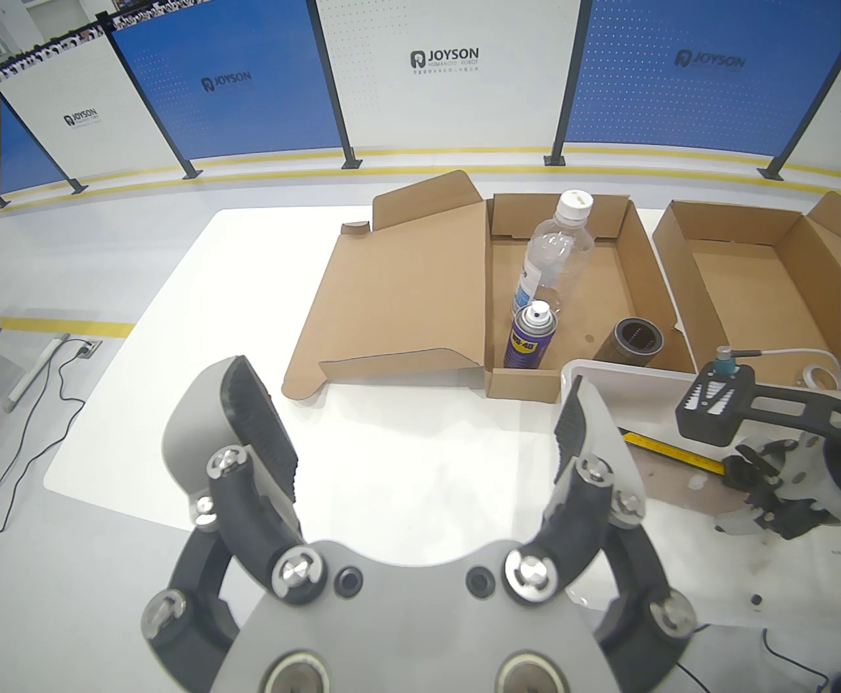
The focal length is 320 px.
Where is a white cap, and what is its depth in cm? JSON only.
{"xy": [576, 203], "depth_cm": 28.1}
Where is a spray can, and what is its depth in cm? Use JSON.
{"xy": [535, 323], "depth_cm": 31.5}
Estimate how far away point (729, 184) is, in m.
1.792
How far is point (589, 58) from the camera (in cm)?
163.7
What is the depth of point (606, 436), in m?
0.092
